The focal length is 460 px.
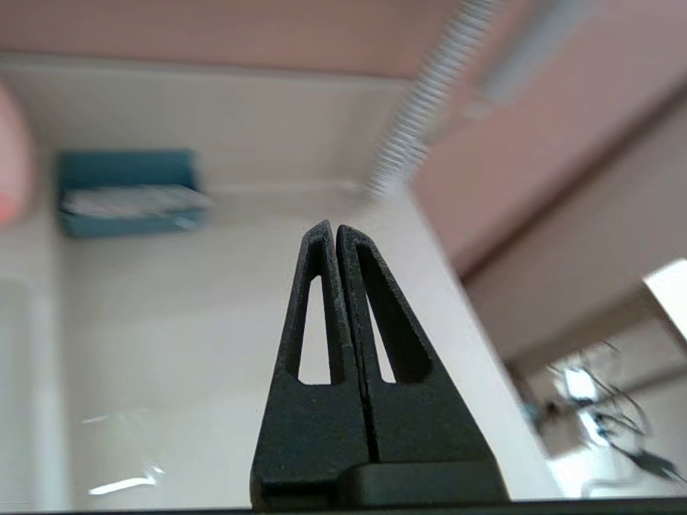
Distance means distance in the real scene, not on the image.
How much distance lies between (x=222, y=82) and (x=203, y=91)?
17 millimetres

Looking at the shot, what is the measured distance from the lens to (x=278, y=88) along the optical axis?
0.386 metres

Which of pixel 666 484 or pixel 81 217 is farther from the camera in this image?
pixel 666 484

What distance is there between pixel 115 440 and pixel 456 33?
1.271 ft

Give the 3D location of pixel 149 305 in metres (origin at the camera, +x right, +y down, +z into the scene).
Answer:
(-0.164, 0.041, 0.373)

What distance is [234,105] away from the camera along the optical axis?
0.383m

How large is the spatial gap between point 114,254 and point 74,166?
79mm

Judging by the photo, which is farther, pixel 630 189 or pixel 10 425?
pixel 630 189

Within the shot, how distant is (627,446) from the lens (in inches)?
52.81

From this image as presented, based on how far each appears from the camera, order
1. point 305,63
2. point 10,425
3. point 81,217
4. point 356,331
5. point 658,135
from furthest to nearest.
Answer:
point 658,135
point 305,63
point 81,217
point 10,425
point 356,331

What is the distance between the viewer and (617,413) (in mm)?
1392

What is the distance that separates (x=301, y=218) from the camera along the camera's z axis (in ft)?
1.576

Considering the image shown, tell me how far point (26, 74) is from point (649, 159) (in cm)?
72.1

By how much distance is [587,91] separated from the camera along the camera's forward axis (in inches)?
22.05

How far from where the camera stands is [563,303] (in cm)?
77.8

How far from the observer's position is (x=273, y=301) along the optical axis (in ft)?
1.378

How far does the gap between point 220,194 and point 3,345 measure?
0.228 m

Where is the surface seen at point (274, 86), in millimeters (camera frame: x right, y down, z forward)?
(-59, -144, 385)

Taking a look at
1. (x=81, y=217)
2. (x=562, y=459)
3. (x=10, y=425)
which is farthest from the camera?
(x=562, y=459)

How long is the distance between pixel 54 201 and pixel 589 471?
1.418m

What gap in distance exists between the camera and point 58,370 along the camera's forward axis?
27.9 cm

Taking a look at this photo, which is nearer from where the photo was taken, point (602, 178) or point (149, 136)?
point (149, 136)

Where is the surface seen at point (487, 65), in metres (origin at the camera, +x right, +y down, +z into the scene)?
(0.133, -0.179, 0.440)
